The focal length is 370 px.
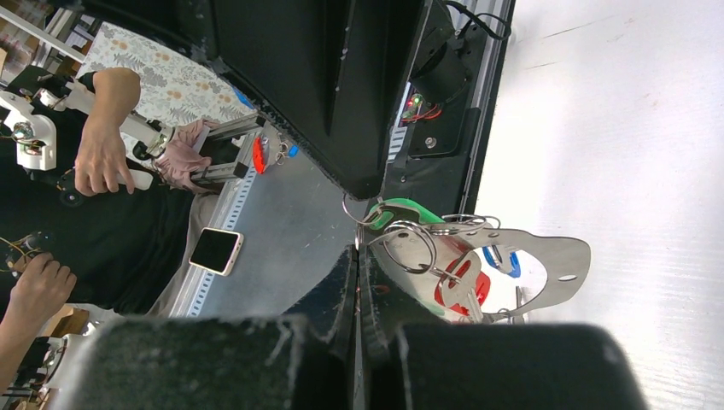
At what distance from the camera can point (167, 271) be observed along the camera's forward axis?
0.940 meters

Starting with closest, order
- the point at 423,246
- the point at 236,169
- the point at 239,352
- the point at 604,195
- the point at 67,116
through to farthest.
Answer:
the point at 239,352 → the point at 423,246 → the point at 604,195 → the point at 236,169 → the point at 67,116

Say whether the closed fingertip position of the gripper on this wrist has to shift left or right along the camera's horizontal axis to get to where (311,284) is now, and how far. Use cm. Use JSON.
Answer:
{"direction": "left", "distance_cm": 6.8}

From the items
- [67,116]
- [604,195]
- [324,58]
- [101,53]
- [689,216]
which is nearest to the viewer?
[324,58]

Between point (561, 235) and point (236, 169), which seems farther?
point (236, 169)

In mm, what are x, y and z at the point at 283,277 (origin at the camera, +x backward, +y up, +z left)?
(-545, -102, 117)

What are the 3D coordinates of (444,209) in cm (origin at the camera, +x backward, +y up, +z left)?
(-40.7, -0.2, -9.0)

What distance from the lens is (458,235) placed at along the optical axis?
15.7 centimetres

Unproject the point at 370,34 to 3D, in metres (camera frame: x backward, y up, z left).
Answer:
(-0.113, 0.053, -0.003)

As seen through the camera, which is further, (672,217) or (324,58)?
(672,217)

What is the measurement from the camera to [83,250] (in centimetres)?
85.6

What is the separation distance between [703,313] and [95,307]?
1200 mm

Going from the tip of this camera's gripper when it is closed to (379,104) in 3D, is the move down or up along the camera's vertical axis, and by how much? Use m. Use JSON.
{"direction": "up", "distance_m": 0.054}

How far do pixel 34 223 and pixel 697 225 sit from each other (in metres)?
1.112

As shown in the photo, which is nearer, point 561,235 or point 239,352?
point 239,352

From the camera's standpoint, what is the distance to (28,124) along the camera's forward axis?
2.420 ft

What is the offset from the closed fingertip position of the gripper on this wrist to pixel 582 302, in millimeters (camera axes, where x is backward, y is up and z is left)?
(-135, -56, -173)

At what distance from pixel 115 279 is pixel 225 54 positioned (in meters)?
1.017

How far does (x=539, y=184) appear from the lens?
1.141 feet

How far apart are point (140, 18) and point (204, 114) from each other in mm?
2536

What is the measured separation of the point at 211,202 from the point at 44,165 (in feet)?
1.144

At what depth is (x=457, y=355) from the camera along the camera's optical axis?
0.031 m

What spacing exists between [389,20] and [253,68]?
4.4 centimetres

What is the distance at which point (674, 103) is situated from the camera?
0.989ft

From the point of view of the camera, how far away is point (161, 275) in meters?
0.935

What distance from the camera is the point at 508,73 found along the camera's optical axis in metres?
0.428

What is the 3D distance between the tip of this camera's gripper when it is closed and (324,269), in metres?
0.355
